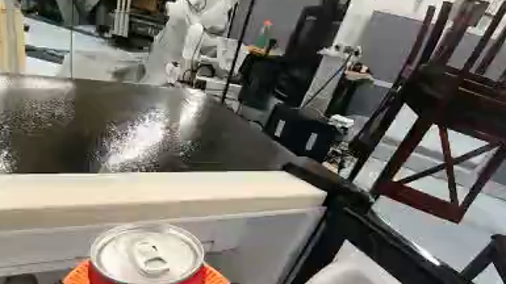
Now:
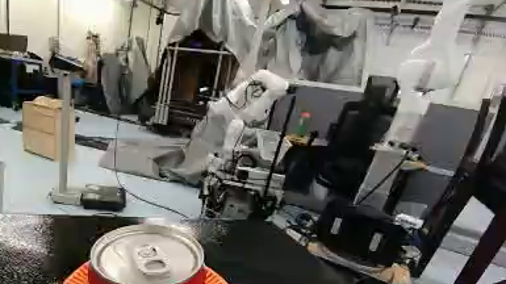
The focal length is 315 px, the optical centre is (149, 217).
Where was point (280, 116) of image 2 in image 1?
[240, 21]
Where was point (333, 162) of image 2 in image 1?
[288, 73]
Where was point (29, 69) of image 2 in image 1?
out of view
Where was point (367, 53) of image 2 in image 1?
out of view
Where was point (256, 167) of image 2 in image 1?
[214, 77]
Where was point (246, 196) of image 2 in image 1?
hidden
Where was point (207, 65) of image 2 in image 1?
out of view
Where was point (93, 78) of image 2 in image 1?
out of view
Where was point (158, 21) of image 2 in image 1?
out of view
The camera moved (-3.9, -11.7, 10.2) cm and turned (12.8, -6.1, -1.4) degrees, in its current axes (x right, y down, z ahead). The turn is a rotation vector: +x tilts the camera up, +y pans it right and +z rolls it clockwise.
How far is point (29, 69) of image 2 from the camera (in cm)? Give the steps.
Same point in image 1: out of view, so can't triangulate
Estimated depth: about 617.9 cm
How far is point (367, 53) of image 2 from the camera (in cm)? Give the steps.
Same point in image 1: out of view, so can't triangulate
Estimated depth: about 337.5 cm
